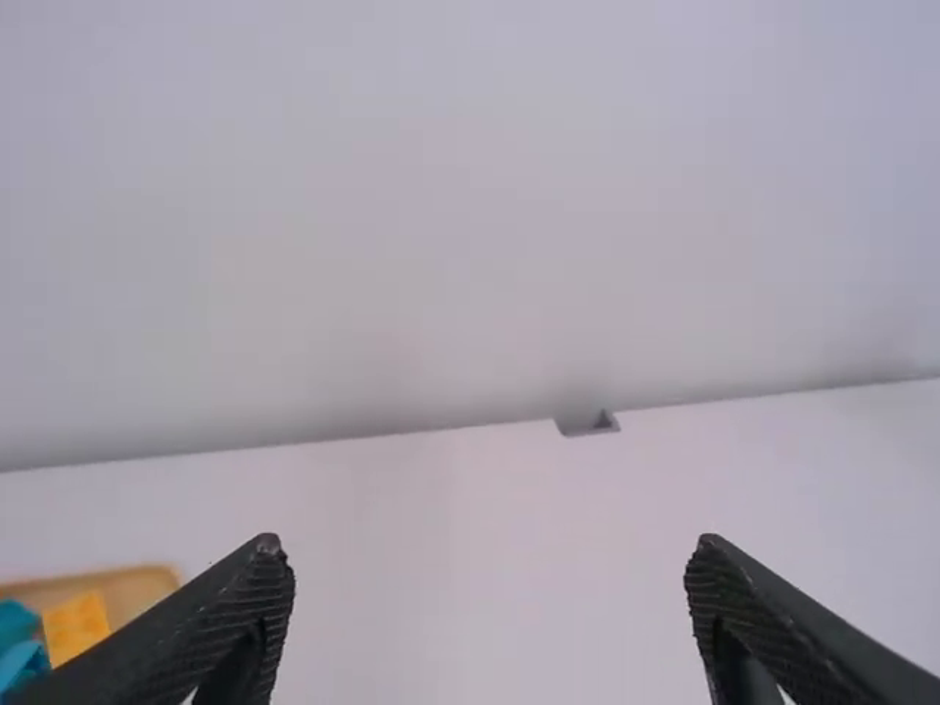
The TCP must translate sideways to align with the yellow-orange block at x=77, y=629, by 0.253 m to the left.
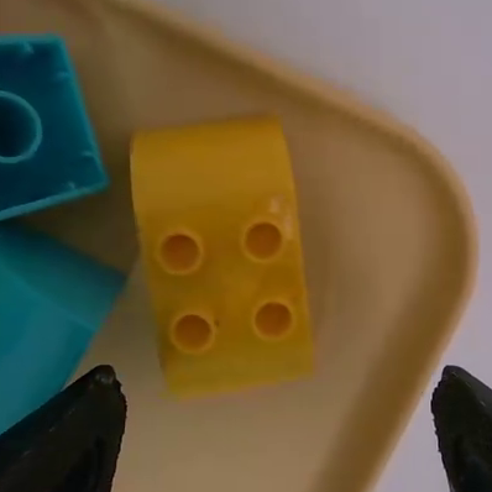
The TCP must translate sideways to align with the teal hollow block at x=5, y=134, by 0.053 m to the left.
